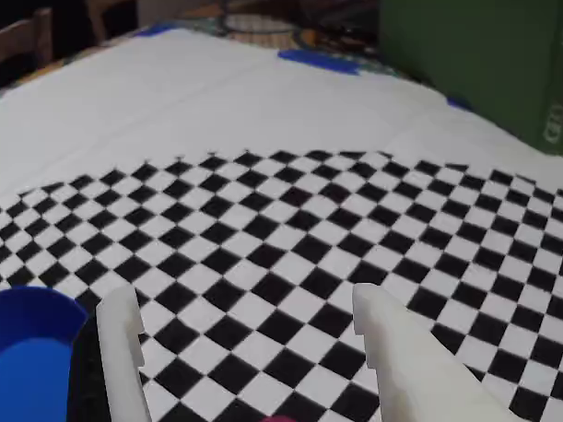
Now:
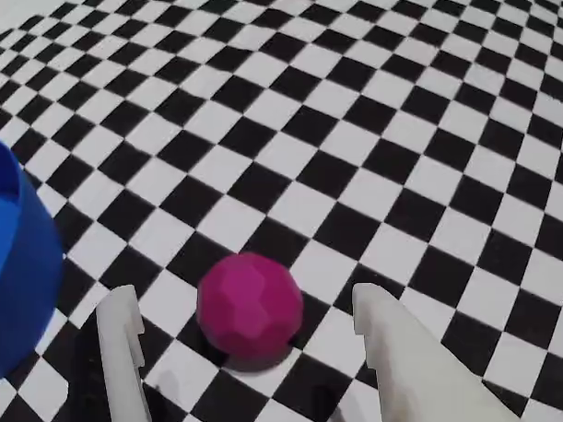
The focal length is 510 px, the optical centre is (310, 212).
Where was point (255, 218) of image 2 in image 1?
[286, 392]
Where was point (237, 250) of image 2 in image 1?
[271, 414]
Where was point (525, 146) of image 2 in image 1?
[508, 333]
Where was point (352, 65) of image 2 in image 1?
[369, 269]
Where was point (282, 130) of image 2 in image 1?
[310, 323]
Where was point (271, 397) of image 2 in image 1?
out of view
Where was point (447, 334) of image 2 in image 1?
out of view
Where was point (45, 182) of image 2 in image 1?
hidden
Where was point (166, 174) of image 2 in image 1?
[213, 350]
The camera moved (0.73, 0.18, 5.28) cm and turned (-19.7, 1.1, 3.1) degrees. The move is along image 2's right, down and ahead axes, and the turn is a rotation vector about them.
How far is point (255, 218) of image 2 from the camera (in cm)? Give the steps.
Same point in image 1: (286, 392)
Lens distortion: too large to triangulate
Depth by eye ≈ 19.5 cm
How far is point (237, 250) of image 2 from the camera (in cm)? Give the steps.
Same point in image 1: (271, 414)
Lens distortion: too large to triangulate
Depth by eye ≈ 18.8 cm
